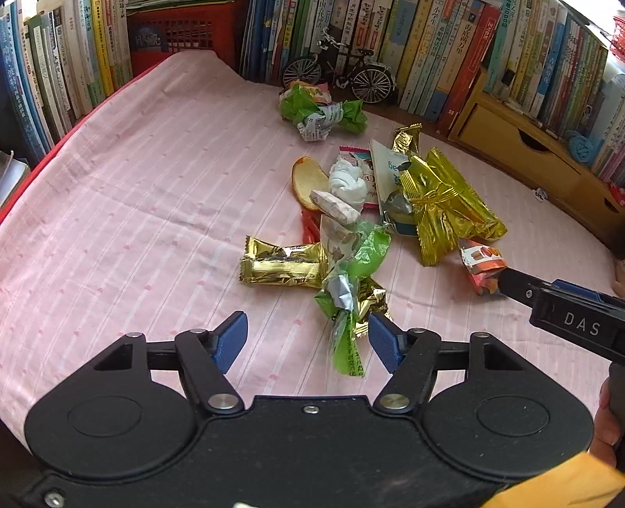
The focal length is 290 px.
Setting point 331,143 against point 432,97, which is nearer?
point 331,143

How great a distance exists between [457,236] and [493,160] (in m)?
0.238

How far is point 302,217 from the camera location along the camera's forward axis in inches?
11.09

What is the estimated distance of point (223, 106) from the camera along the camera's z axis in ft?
1.196

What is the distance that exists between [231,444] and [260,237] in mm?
226

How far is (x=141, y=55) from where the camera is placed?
0.388 meters

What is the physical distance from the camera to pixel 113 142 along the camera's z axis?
0.972 feet

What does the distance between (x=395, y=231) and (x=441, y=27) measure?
30.7cm

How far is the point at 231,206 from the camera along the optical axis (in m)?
0.278

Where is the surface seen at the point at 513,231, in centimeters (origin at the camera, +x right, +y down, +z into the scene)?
(27.0, -2.0, 32.0)

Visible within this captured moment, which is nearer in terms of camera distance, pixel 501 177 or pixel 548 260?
pixel 548 260

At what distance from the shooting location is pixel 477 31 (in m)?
0.268

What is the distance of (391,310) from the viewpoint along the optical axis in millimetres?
244

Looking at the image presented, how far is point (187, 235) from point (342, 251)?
5.63 inches

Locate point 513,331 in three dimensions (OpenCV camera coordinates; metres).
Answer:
(0.215, 0.090, 0.247)

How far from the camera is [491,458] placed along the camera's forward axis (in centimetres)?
3.6
